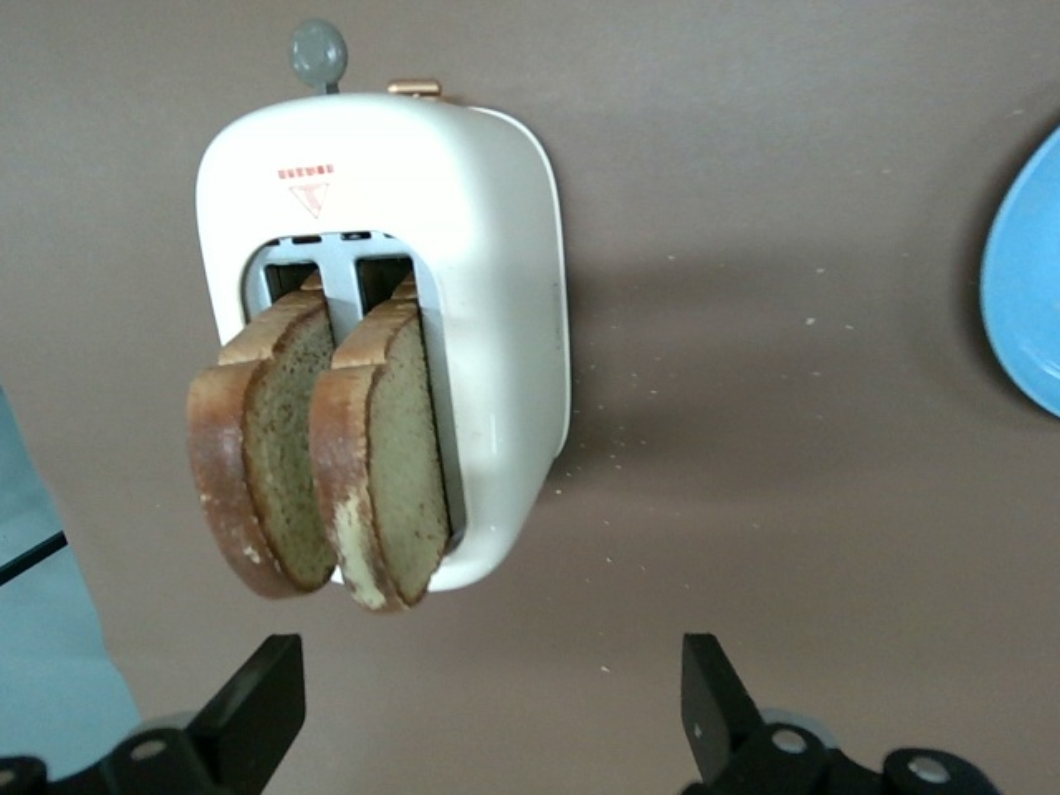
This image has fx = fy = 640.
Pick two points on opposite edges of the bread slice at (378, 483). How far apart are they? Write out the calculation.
Actual size ≈ 10.1 cm
Edge pixels: (356, 327), (397, 609)
Size in the image = √((397 − 356)² + (609 − 327)²) = 285 px
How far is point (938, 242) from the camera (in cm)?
35.3
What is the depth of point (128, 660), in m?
0.611
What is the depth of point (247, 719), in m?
0.122
